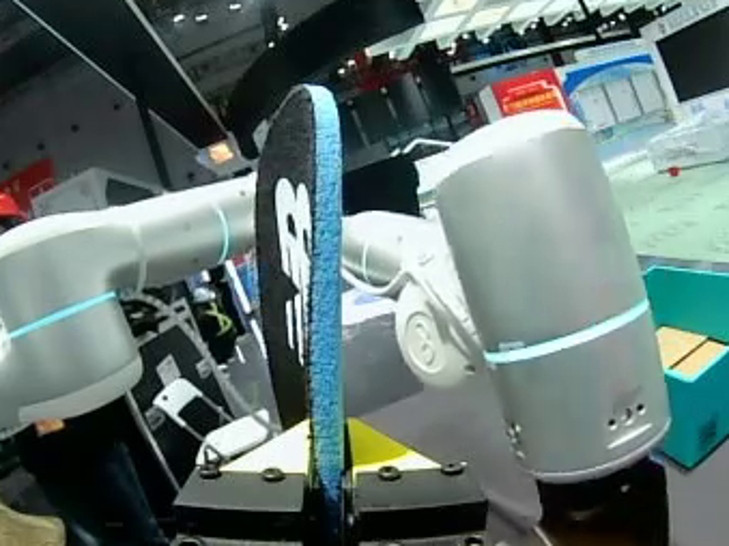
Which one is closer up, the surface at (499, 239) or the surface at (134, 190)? surface at (499, 239)
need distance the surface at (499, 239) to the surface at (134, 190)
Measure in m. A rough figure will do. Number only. 6.4
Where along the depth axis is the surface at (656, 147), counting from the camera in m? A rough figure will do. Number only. 5.8
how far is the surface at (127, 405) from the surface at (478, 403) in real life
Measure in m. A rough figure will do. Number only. 1.7
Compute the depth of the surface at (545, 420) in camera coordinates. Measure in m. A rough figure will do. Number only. 0.2
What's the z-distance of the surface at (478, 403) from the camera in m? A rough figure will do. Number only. 0.9
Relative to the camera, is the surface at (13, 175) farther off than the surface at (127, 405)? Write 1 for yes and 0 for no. 1
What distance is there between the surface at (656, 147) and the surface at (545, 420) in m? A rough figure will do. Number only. 7.4
